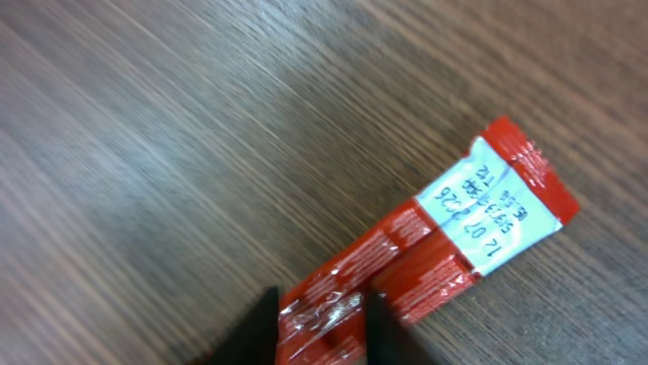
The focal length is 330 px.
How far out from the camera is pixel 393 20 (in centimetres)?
9.5

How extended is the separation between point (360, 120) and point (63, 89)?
119 mm

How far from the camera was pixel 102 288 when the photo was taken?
13.6 centimetres

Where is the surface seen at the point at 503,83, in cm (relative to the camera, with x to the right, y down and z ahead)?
(5.0, -2.7, 9.0)

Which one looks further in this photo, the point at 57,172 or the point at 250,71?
the point at 57,172

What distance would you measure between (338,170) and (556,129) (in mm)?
61

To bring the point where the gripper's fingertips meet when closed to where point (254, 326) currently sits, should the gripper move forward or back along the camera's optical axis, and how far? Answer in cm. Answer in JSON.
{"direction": "back", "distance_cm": 2.7}

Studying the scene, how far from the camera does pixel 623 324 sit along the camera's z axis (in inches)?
3.52

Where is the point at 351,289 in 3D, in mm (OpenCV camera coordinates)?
(9, 31, 93)

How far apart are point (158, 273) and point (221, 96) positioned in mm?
73

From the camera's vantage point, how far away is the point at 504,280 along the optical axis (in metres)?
0.10

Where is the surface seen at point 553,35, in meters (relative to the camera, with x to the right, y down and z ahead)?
(0.061, -0.038, 0.086)

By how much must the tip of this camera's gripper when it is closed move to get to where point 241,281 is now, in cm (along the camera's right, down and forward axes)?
(-2.8, 0.1, 2.3)

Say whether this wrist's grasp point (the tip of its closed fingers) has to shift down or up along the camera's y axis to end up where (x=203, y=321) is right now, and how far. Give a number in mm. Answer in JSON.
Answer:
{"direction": "down", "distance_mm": 19}

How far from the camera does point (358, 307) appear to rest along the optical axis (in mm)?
93

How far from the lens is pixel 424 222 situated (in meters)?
0.09

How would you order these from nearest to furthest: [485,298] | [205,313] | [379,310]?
[379,310] < [485,298] < [205,313]

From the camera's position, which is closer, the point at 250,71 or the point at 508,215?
the point at 508,215

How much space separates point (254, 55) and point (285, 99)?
1.8cm

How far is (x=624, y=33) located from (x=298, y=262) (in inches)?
4.32

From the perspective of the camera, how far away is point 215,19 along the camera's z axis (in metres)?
0.11

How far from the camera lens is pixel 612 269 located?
8.9cm

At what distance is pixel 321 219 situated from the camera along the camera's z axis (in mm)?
108

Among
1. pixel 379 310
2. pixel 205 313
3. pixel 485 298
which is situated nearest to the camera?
pixel 379 310

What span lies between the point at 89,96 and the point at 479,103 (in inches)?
5.45

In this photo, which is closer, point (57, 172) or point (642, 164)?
point (642, 164)

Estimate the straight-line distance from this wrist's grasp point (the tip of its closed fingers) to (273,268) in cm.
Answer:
2.6
